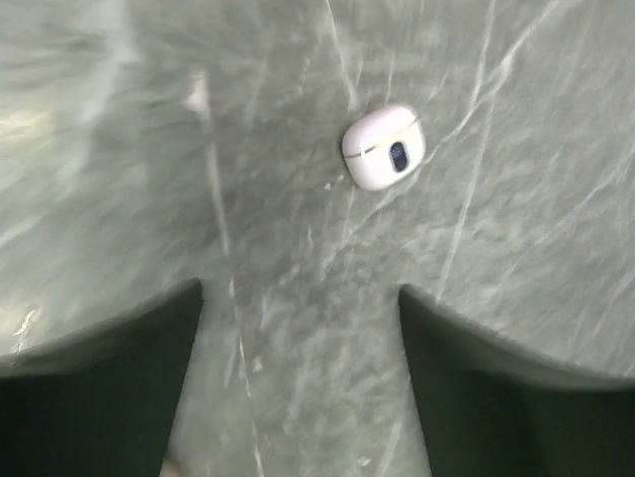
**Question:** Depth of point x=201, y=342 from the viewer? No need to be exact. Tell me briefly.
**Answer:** Roughly 0.23 m from the viewpoint.

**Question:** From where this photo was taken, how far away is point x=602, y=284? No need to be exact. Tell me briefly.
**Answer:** 0.44 m from the camera.

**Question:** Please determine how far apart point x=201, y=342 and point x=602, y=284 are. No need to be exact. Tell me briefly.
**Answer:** Roughly 0.44 m.

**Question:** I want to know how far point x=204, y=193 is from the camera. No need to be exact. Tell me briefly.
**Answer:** Estimated at 0.21 m.

